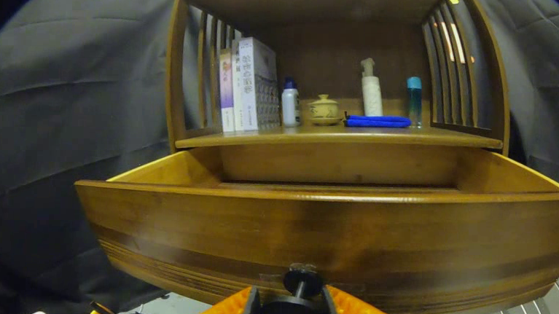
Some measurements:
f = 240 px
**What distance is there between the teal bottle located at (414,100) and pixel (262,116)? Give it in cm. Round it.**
36 centimeters

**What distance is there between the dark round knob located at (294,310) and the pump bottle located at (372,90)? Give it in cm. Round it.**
56 centimeters

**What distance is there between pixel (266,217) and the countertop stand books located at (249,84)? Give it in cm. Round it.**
43 centimeters

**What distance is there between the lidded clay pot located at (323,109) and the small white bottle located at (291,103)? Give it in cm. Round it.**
8 centimeters

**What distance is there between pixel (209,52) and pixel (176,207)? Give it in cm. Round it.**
49 centimeters

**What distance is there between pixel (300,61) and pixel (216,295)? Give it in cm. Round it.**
69 centimeters

